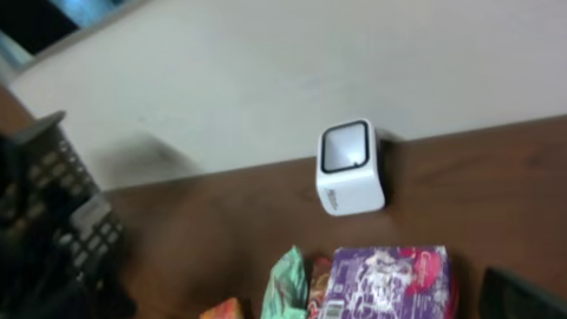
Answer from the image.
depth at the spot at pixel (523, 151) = 19.7 inches
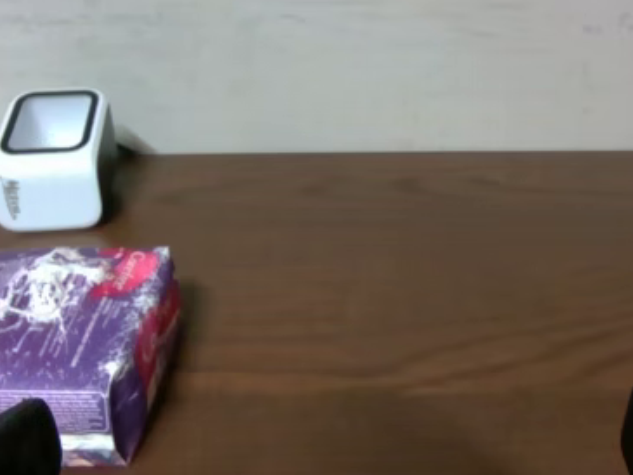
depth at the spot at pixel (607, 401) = 12.1 inches
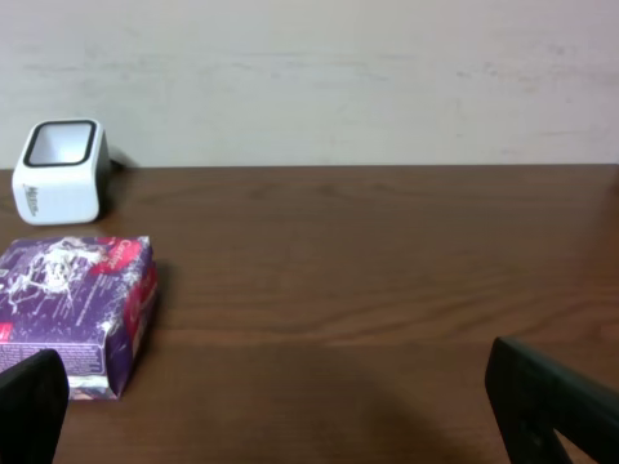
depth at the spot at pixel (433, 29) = 21.5 inches
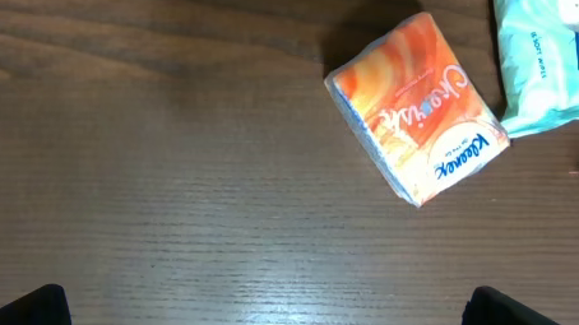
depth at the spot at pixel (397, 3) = 8.1 inches
